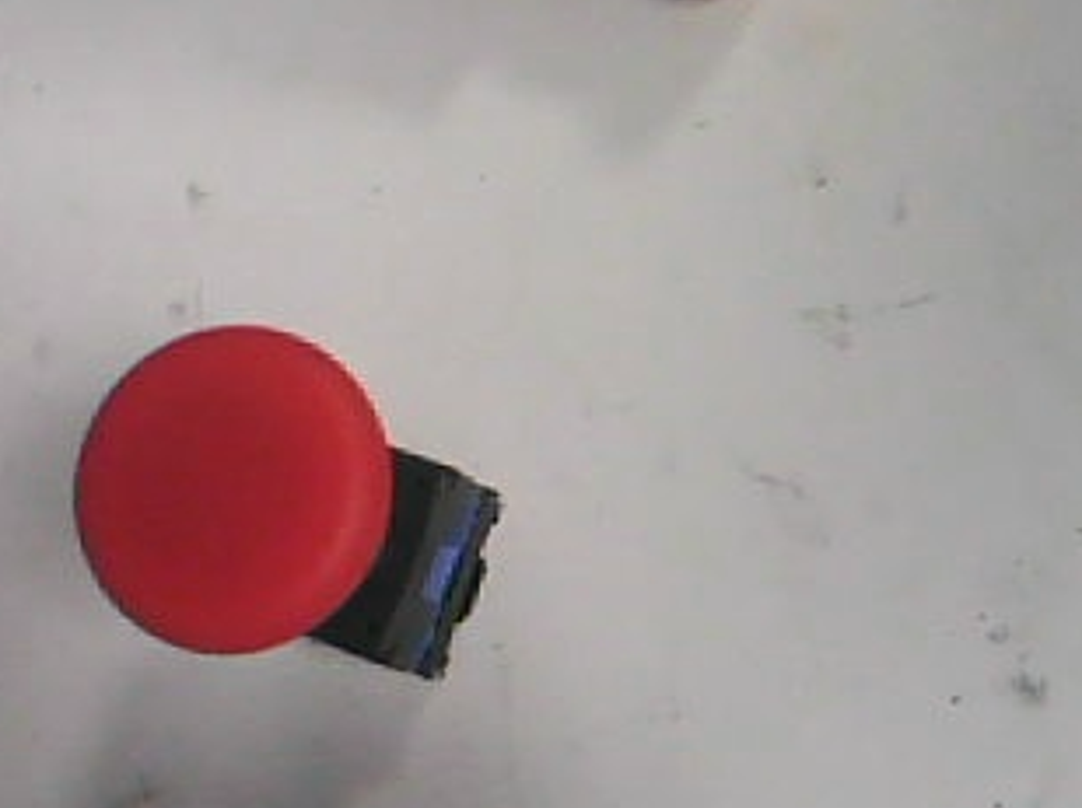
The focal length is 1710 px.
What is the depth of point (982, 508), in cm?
24.4
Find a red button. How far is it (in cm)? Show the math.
Position in the image: (232, 491)
Endpoints: (234, 327), (234, 652)
Size in pixels = 652 − 327 = 325 px
Real size ≈ 3.7 cm
Distance from the camera = focal length × real size / size in pixels = 1710 × 3.7 / 325 = 19.5 cm
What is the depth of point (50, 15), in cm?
29.3
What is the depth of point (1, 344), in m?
0.285
